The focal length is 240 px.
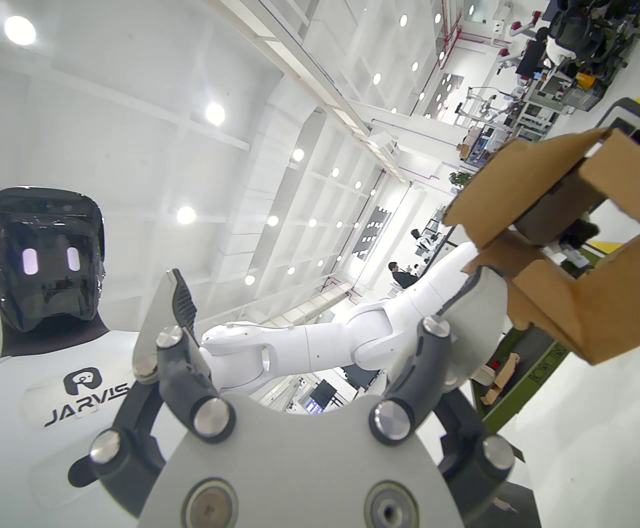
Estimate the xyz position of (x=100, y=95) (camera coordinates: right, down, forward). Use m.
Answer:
(-2.265, -1.653, 2.340)

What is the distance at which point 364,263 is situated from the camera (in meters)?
6.068

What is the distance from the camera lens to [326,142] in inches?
181.77

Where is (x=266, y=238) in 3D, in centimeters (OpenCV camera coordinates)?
(-98.0, -27.4, 486.0)

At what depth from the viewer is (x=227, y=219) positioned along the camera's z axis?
13.827 feet

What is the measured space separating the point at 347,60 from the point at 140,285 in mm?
4937

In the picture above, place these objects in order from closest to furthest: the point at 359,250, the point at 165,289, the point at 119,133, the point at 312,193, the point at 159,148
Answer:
the point at 165,289
the point at 119,133
the point at 159,148
the point at 312,193
the point at 359,250

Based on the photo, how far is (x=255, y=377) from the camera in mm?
442

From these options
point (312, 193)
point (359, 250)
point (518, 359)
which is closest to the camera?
point (518, 359)

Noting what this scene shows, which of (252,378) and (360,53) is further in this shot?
(360,53)

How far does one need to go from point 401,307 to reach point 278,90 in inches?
170.27

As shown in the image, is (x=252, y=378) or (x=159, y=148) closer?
(x=252, y=378)

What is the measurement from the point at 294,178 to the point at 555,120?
12.630 ft

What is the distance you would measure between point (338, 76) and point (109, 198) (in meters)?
3.851

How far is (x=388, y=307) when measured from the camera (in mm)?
429

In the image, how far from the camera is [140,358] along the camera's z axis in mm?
75

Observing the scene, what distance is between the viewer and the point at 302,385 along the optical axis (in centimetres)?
500.3

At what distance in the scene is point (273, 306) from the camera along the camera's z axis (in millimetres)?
5700

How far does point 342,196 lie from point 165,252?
3.850m

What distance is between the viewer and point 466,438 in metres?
0.065

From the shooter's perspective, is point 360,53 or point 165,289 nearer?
point 165,289

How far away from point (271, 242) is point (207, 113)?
241.5 cm

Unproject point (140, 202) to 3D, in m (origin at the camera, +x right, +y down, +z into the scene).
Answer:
(-2.406, -0.683, 3.234)
